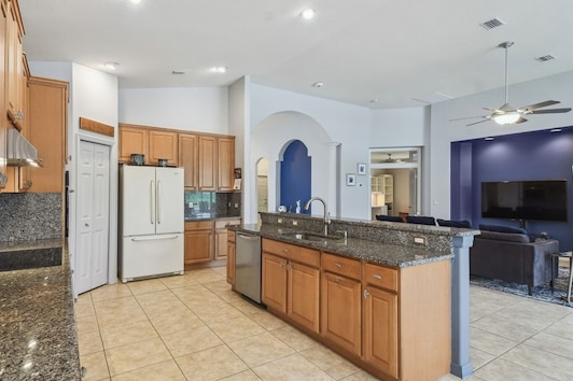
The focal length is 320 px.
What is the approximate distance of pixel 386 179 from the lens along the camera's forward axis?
11.9 meters

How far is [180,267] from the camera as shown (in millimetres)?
5114

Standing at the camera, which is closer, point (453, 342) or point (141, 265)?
point (453, 342)

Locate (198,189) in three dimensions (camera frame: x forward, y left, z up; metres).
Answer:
(5.63, 1.57, 0.00)

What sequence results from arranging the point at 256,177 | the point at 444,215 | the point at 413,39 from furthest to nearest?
the point at 256,177 → the point at 444,215 → the point at 413,39

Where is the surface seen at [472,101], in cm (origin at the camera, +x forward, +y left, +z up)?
(724, -397, 190)

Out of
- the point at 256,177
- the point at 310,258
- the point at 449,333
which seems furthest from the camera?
the point at 256,177

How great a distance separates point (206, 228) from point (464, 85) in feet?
18.6

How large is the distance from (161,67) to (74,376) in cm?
455

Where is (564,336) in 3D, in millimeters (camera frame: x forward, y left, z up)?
(3251, -2687, -1420)

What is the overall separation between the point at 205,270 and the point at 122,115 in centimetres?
294

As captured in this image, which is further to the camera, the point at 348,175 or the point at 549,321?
the point at 348,175

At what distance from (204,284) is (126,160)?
231 centimetres

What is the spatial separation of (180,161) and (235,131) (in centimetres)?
117

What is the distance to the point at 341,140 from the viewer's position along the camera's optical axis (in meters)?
7.73

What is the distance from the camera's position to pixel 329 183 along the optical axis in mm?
7805

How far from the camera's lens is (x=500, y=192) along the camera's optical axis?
7.19 m

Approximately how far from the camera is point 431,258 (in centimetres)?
232

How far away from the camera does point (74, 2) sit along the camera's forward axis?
2836 mm

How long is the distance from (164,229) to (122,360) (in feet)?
8.53

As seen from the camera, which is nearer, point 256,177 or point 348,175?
point 348,175

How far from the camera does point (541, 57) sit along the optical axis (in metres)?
5.32

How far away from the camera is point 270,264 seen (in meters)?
3.51
